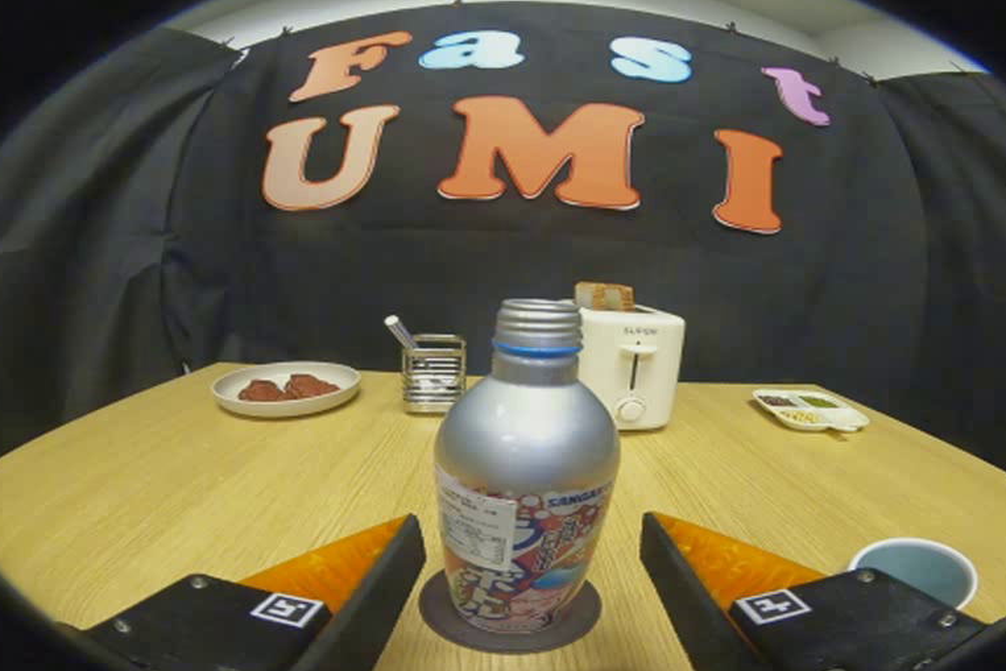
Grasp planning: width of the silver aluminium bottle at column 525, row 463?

about 0.063 meters

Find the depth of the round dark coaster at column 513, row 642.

about 0.168 meters

